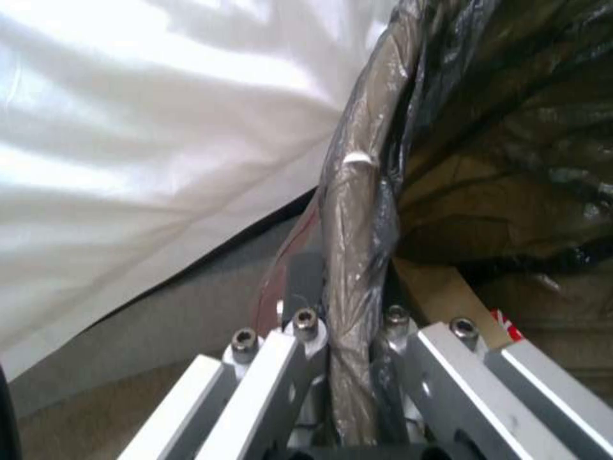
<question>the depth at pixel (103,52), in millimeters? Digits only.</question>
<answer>218</answer>
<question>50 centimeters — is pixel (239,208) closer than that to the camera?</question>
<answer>Yes.</answer>
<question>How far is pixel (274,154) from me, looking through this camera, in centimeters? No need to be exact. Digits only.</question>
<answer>33</answer>
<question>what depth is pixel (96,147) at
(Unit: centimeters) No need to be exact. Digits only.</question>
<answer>24</answer>
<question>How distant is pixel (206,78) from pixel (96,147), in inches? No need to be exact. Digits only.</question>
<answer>4</answer>
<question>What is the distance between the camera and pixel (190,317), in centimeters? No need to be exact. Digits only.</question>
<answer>48</answer>
